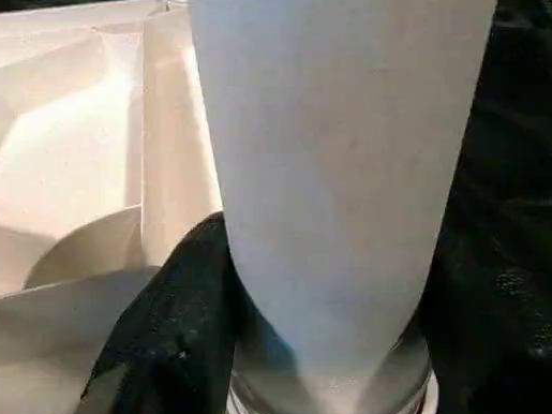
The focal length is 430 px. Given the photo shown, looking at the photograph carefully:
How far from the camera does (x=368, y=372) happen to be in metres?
0.078

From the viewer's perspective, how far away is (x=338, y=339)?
0.072 metres

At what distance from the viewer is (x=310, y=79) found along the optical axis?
4.6cm

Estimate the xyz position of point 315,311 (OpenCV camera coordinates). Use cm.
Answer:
(0.6, 1.7, 6.8)

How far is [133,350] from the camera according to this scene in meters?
0.063

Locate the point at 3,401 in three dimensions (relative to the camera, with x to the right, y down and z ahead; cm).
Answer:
(-9.4, 6.7, 15.1)

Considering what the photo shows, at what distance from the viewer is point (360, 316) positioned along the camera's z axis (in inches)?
2.70

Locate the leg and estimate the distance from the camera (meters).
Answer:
(326,144), 0.051 meters

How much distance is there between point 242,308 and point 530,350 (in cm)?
4.7

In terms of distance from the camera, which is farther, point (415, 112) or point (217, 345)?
point (217, 345)

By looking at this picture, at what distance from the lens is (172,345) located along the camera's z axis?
6.5 centimetres

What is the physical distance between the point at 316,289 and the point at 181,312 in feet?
0.071

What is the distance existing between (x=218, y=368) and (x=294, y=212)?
1.34 inches

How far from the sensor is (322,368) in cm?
7.7

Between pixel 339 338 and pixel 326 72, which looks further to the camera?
pixel 339 338

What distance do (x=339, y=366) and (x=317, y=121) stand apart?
0.048 m

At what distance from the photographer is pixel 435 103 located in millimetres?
49
